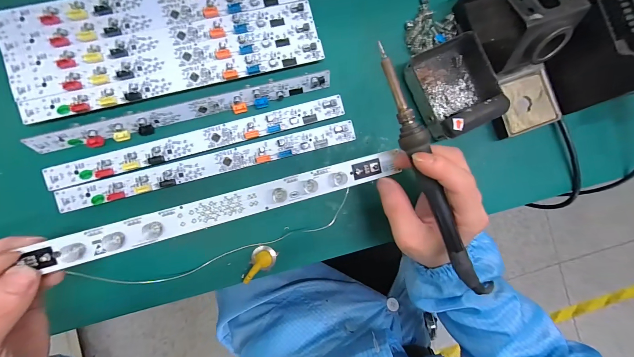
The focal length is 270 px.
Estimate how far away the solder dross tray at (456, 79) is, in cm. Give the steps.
Endpoints: (437, 45), (475, 128)
Physical span: about 9.6 cm
Span in pixels = sqrt((475 - 437)^2 + (128 - 45)^2) = 91 px
Depth = focal length * physical span / span in pixels = 270 * 9.6 / 91 = 28.5 cm
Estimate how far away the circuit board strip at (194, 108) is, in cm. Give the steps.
Endpoints: (32, 148), (329, 81)
Physical span: about 30.4 cm
Span in pixels = sqrt((329 - 32)^2 + (148 - 81)^2) = 304 px
Depth = focal length * physical span / span in pixels = 270 * 30.4 / 304 = 27.0 cm
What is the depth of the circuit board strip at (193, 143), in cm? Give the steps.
Endpoints: (45, 180), (343, 103)
Physical span: about 30.4 cm
Span in pixels = sqrt((343 - 45)^2 + (180 - 103)^2) = 308 px
Depth = focal length * physical span / span in pixels = 270 * 30.4 / 308 = 26.6 cm
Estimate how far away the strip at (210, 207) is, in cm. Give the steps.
Endpoints: (26, 262), (393, 163)
Physical span: about 29.3 cm
Span in pixels = sqrt((393 - 26)^2 + (262 - 163)^2) = 380 px
Depth = focal length * physical span / span in pixels = 270 * 29.3 / 380 = 20.8 cm
